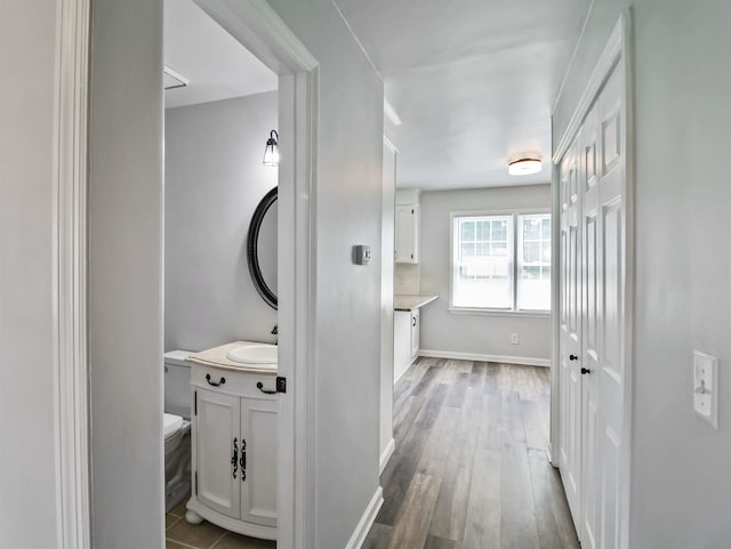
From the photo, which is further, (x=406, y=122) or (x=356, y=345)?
(x=406, y=122)

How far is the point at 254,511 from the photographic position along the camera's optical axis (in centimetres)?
183

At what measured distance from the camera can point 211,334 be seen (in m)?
2.47

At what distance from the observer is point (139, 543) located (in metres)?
0.70

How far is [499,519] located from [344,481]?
1.00 meters

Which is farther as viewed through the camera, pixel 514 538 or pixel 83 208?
pixel 514 538

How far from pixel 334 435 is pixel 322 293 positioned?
1.99 ft

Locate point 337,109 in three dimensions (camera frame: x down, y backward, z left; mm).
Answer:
(-678, -1539, 115)

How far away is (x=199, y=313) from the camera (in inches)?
98.2

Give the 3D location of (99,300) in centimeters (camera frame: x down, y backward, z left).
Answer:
(4, -62, 44)

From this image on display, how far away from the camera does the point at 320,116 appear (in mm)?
1381

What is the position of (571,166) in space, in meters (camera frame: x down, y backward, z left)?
(-0.59, -2.03, -1.11)

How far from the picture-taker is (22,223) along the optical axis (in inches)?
21.1

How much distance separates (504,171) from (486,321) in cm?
210

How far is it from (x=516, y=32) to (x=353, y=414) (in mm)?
1878

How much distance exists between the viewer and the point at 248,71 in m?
2.05

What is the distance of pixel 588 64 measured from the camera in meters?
1.52

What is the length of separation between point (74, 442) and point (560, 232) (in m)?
2.61

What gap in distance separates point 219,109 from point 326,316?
175cm

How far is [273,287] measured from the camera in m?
2.28

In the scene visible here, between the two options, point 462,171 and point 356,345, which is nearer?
point 356,345

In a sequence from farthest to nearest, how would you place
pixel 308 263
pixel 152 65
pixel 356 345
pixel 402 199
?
pixel 402 199
pixel 356 345
pixel 308 263
pixel 152 65

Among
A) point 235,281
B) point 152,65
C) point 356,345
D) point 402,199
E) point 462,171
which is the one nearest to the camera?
point 152,65
